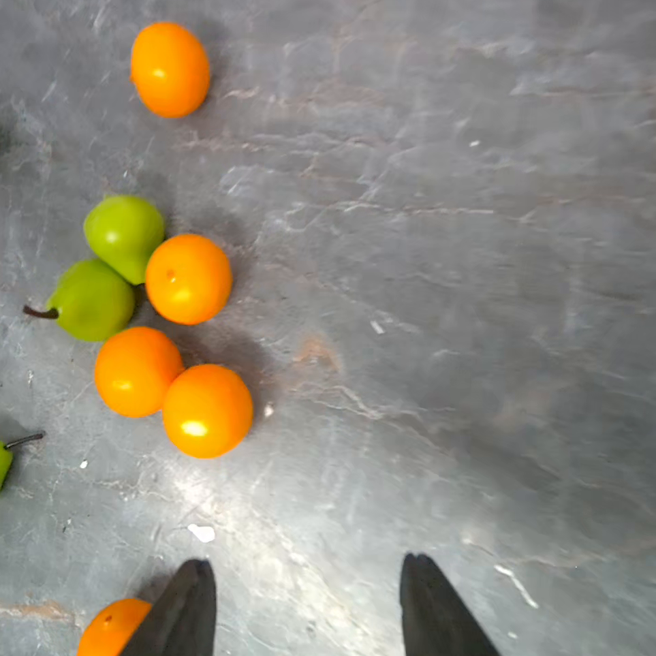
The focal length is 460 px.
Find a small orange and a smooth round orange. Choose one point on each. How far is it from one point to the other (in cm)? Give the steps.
Small orange: pixel (112, 629), depth ≈ 16.7 cm
Smooth round orange: pixel (171, 63), depth ≈ 18.0 cm
Difference across the image ≈ 20.0 cm
Depth difference = 18.0 − 16.7 = 1.3 cm
Total distance = √(difference across the image² + depth difference²) = √(20.0² + 1.3²) = 20.0 cm
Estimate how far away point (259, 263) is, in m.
0.19
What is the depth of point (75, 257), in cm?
22.0
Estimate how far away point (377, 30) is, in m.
0.18
